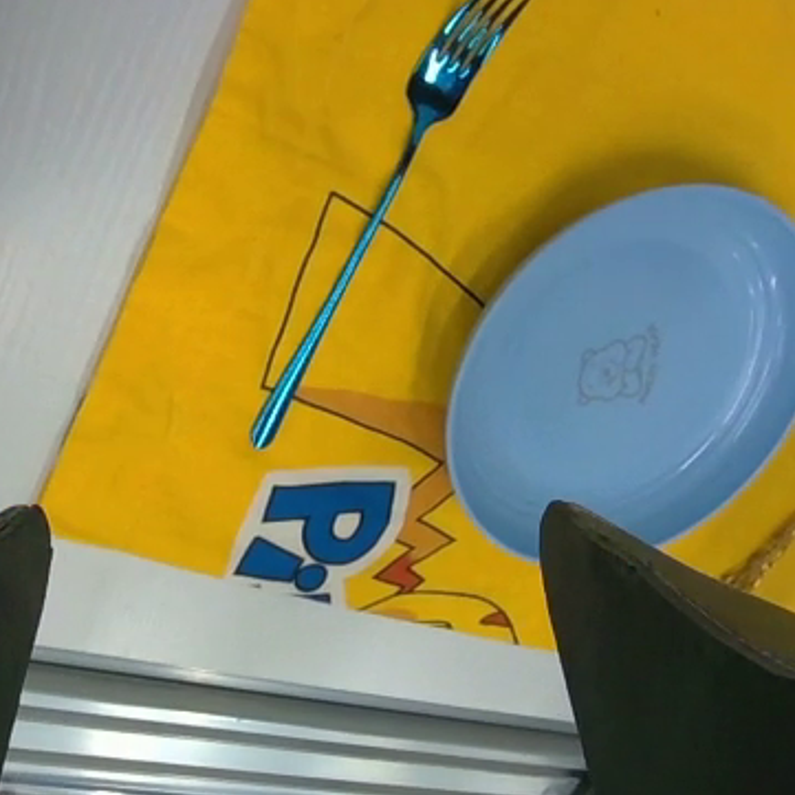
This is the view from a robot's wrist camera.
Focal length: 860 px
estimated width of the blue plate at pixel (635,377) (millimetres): 196
